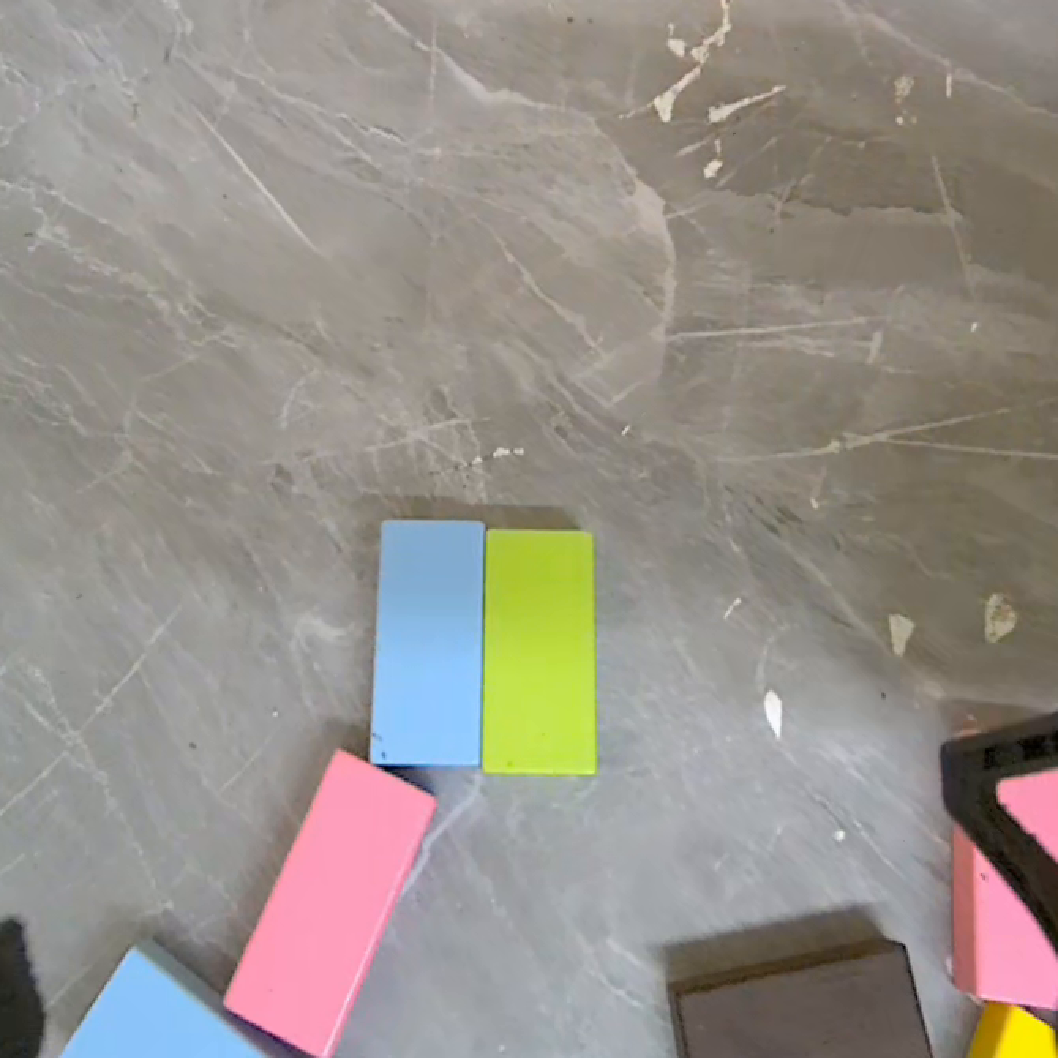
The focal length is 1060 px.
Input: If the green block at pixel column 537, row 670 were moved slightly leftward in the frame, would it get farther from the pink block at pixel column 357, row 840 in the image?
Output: no
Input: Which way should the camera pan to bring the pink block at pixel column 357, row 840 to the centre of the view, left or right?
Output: left
